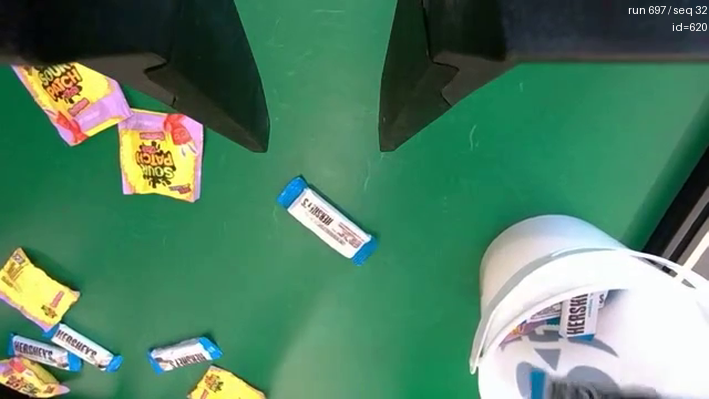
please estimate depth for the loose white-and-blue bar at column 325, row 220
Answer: About 31.3 centimeters.
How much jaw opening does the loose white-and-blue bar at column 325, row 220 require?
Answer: About 2.9 centimeters.
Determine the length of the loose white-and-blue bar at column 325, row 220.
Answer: About 9.5 centimeters.
